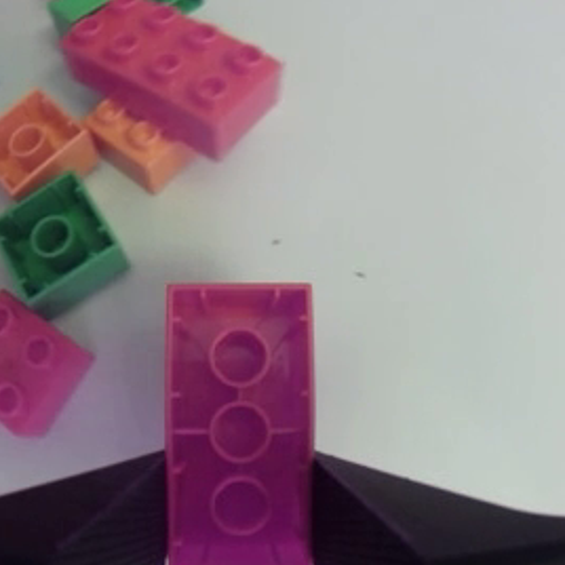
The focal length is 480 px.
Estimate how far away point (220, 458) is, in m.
0.10
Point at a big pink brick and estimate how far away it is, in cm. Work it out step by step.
Position in the image: (239, 393)
Edges: (167, 429), (313, 429)
Size in pixels = 313 - 167 = 146 px
Actual size ≈ 3.1 cm
Depth = focal length * actual size / size in pixels = 480 * 3.1 / 146 = 10.2 cm
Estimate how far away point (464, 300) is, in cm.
15.2
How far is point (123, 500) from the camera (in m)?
0.07
